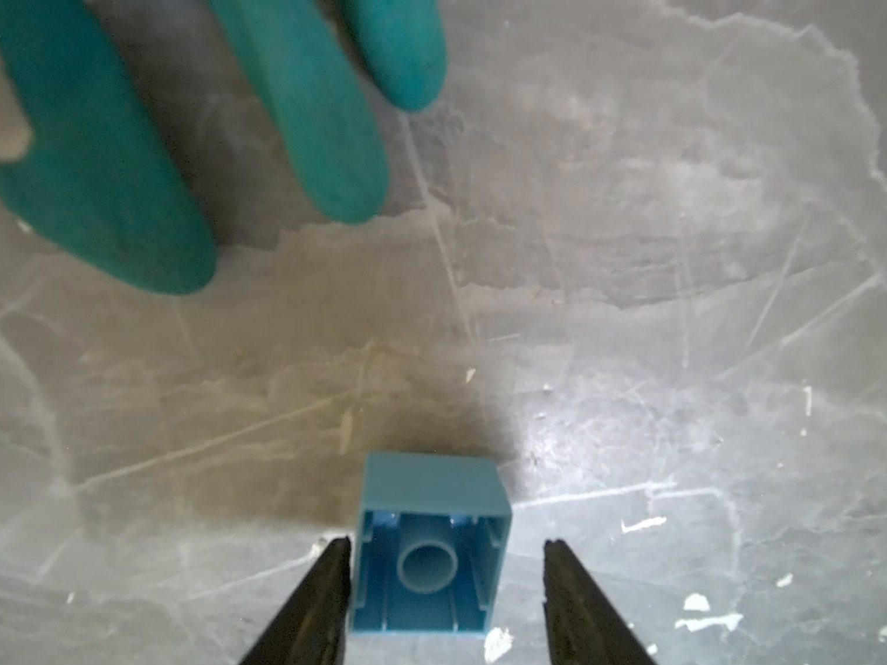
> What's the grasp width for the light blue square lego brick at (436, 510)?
approx. 31 mm
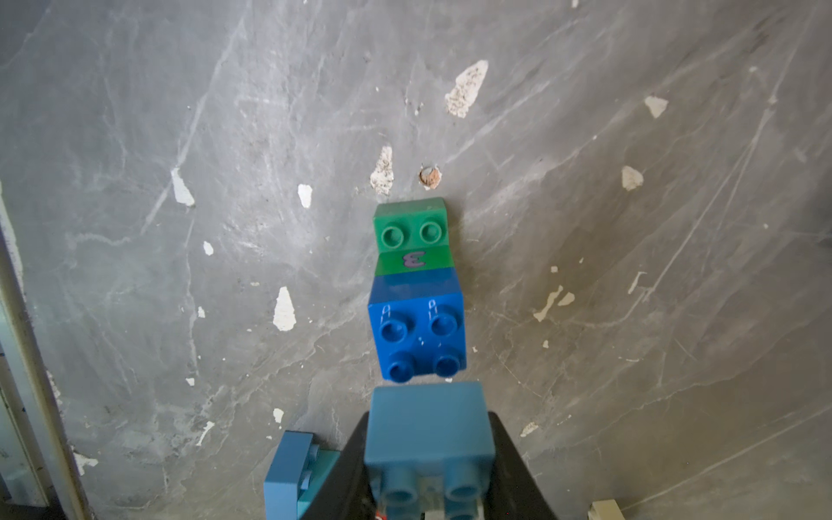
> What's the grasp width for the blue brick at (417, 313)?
approx. 33 mm
